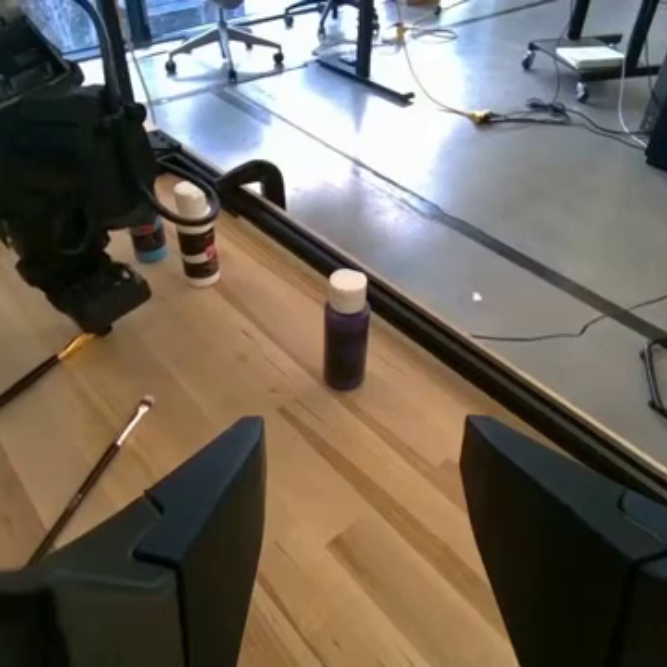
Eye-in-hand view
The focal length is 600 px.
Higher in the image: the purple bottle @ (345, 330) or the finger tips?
In the image, the purple bottle @ (345, 330) appears higher than the finger tips.
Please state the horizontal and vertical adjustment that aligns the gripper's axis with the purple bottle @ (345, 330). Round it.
The gripper should go 0.01 m right and 0.10 m down.
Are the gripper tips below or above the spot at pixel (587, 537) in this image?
The gripper tips appear above the spot at pixel (587, 537) in the image.
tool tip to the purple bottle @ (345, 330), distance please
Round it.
0.33 m in a straight line.
